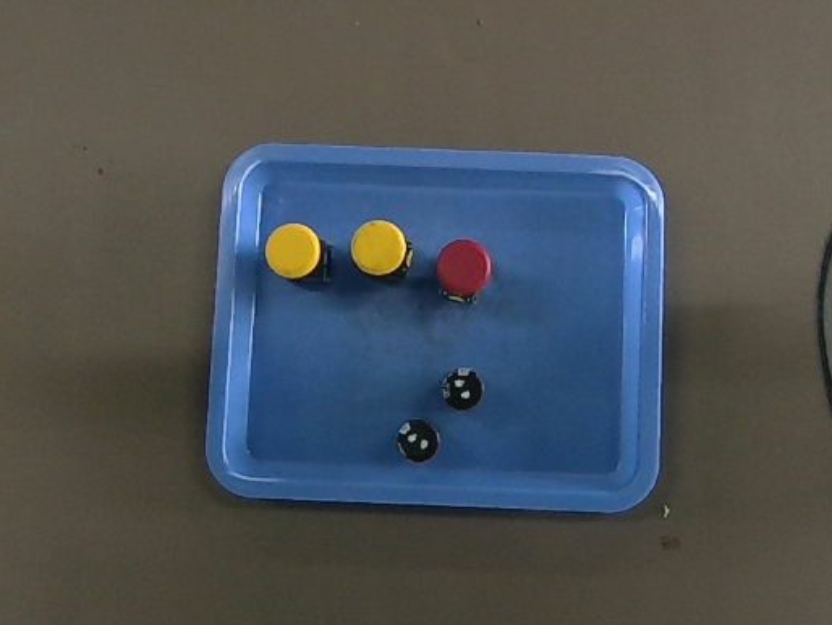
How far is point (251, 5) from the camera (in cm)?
88.2
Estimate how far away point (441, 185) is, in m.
0.856
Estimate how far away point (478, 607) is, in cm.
82.9
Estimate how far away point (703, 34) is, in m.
0.880
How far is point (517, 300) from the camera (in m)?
0.849
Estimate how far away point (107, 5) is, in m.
0.882
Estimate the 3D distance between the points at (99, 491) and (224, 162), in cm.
26.8
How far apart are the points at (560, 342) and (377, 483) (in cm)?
17.3
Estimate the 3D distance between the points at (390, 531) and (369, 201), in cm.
25.2
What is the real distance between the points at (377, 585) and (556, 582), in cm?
13.4
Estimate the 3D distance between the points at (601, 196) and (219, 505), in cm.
37.4
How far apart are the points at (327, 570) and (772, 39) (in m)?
0.539
